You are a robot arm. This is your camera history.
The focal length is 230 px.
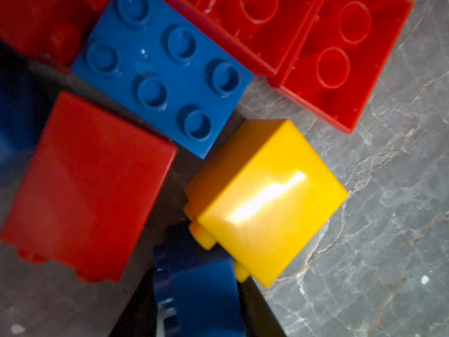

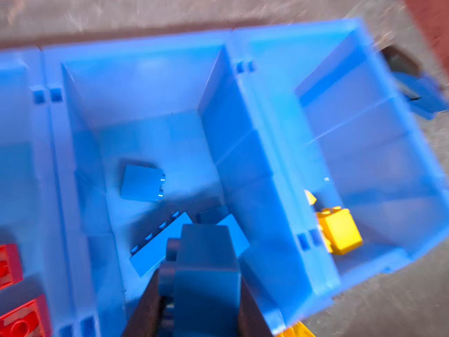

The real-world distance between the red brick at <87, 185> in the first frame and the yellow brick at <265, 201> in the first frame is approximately 5.0 cm.
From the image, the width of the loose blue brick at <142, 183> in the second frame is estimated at 4.2 cm.
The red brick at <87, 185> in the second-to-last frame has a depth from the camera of 5.9 cm.
